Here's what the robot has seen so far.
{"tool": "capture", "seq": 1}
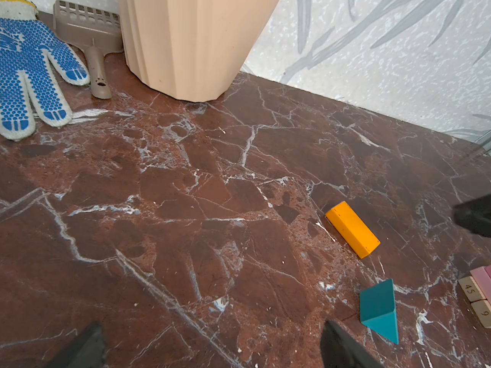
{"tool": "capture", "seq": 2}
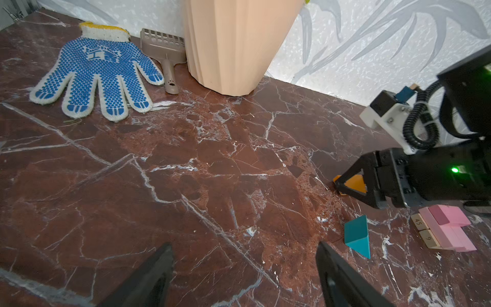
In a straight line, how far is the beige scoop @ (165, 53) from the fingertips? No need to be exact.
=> 14 inches
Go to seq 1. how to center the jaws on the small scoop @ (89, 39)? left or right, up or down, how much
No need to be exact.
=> Left 6 inches and up 4 inches
